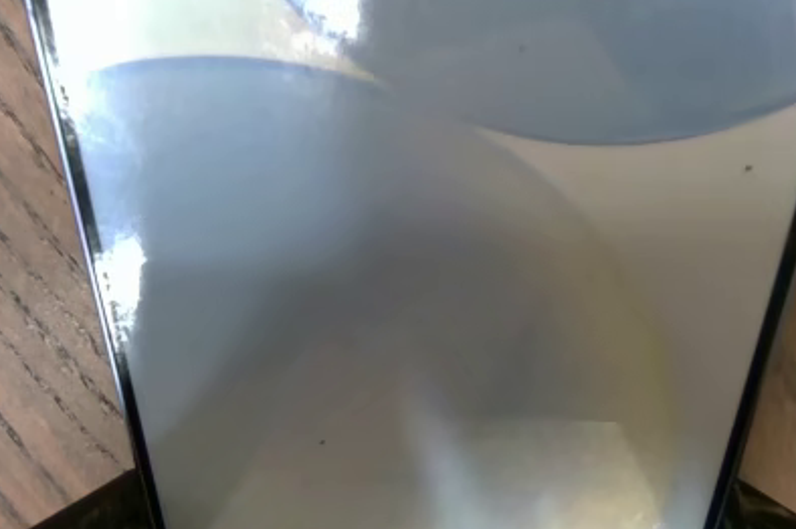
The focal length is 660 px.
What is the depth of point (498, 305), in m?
0.07
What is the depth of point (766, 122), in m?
0.06
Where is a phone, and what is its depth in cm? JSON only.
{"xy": [449, 132], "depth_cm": 6.5}
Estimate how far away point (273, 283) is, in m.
0.07
